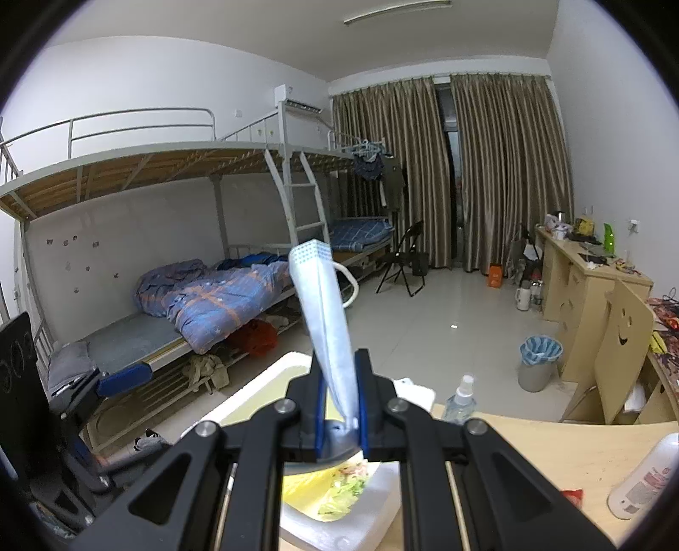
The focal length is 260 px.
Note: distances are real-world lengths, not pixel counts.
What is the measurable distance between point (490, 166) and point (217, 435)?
11.267 feet

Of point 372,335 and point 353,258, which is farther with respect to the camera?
point 353,258

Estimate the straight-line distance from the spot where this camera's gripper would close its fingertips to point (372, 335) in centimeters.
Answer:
193.6

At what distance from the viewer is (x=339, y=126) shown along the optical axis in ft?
11.177

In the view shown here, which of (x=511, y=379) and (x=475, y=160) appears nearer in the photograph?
(x=511, y=379)

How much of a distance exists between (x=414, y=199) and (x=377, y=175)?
921mm

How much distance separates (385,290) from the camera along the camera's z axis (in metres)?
2.863

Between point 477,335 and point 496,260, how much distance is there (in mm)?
1610

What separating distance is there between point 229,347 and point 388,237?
243.0cm

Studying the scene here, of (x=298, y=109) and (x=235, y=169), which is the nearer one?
(x=235, y=169)

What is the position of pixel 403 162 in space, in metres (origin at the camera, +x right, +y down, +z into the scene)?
(0.854, -1.694, 3.134)

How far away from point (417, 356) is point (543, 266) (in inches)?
64.60

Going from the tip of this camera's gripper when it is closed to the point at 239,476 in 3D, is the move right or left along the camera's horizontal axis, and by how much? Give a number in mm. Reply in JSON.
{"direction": "left", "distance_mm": 26}

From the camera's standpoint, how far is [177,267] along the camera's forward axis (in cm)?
177.9

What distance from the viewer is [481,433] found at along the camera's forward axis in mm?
60

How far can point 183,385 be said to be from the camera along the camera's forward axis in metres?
1.358

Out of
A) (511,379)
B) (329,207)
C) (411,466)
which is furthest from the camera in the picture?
(329,207)

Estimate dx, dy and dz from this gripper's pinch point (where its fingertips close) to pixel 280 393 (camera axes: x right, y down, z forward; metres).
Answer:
(-0.065, 0.076, 0.130)

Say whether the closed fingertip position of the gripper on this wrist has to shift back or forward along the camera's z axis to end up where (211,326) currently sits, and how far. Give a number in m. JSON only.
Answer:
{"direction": "forward", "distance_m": 1.029}

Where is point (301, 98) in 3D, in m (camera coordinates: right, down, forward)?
(-0.530, -2.620, 2.859)

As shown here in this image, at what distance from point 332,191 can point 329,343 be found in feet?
12.831

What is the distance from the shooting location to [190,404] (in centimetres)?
132.0

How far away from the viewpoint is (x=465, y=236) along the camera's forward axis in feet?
9.991

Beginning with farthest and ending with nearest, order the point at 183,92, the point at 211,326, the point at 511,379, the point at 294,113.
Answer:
the point at 294,113 > the point at 183,92 > the point at 511,379 > the point at 211,326

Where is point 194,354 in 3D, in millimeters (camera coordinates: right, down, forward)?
(-938, 427, 1457)

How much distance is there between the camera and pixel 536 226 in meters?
2.349

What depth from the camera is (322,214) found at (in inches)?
73.84
